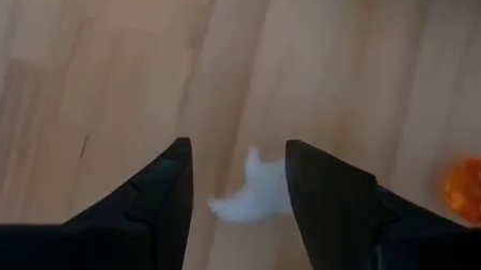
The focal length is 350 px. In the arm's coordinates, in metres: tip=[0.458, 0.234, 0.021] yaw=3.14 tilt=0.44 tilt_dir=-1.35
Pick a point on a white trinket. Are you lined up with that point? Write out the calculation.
White trinket: pixel (249, 199)
Spot straight below the gripper: (249, 153)
Gap right in the image ~ 0.000 m
Gap up in the image ~ -0.016 m
Image right, in the arm's axes = (cos(yaw), sin(yaw)) = (cos(3.14), sin(3.14)) = (-1.000, 0.002)
Image up, in the arm's axes = (-sin(yaw), cos(yaw)) = (-0.002, -1.000)
Move = gap right * image right + gap up * image up = 0.000 * (-1.000, 0.002) + (-0.016) * (-0.002, -1.000) = (0.000, 0.016) m
Target = tip + move = (0.458, 0.234) + (0.000, 0.016) = (0.458, 0.250) m
Distance to move = sqrt(0.000**2 + 0.016**2) = 0.016 m
Lined up (within 0.02 m)? 0.016 < 0.02, so yes
